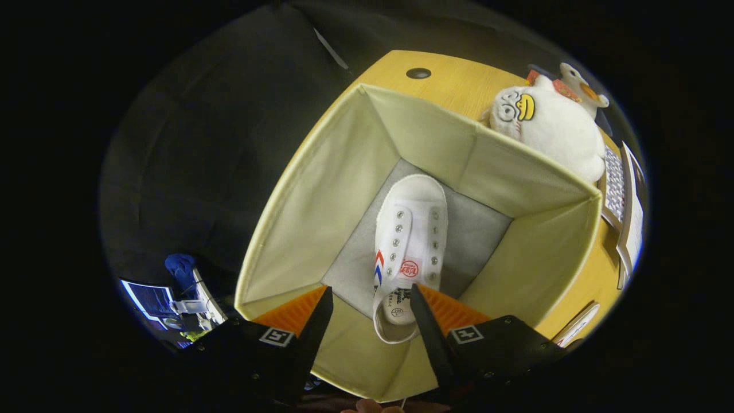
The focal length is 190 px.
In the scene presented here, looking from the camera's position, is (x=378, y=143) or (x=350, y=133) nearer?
(x=350, y=133)

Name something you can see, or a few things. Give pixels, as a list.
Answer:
- wooden table (453, 77)

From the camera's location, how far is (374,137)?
0.599ft

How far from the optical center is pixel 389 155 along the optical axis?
0.775 ft

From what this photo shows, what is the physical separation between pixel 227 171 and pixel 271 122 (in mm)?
271

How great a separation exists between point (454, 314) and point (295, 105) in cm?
82.6

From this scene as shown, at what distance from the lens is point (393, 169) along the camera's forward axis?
27.4 cm

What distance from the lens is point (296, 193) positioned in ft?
0.462

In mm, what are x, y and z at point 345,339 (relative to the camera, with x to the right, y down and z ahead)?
(-33, 169, 172)

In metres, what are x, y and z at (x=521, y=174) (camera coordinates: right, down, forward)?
(0.106, -0.032, 0.102)

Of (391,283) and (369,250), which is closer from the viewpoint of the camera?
(391,283)

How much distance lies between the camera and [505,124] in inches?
7.08

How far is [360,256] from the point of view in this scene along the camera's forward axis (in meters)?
0.274

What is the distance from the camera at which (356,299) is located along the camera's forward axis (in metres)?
0.267

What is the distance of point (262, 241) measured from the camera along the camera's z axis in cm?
13.4

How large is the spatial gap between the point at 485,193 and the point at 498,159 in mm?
86

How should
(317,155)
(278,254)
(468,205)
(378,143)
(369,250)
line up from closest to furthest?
(317,155)
(278,254)
(378,143)
(468,205)
(369,250)

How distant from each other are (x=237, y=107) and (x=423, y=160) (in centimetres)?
64.9
